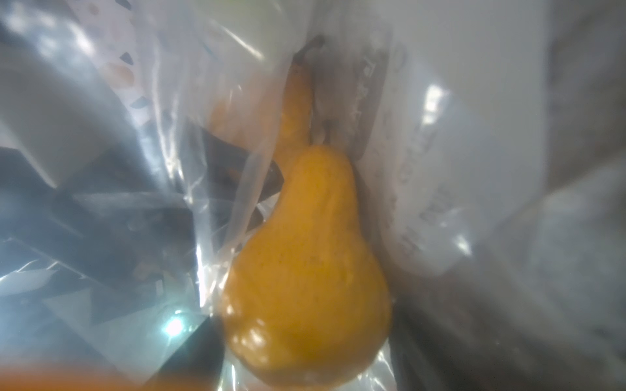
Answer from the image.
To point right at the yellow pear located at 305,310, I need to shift 0.1 cm left and 2.9 cm up.
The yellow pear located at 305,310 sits 6.6 cm from the camera.
